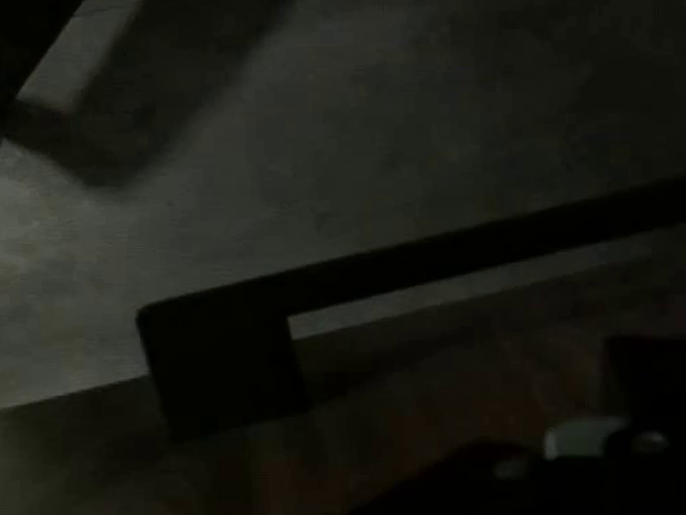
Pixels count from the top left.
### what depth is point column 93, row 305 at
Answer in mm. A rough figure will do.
1056

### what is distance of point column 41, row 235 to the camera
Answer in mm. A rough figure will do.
1045

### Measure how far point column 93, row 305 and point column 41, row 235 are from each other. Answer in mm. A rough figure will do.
87

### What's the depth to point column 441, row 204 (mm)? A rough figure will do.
1021

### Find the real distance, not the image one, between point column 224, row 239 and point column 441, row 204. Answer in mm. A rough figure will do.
226

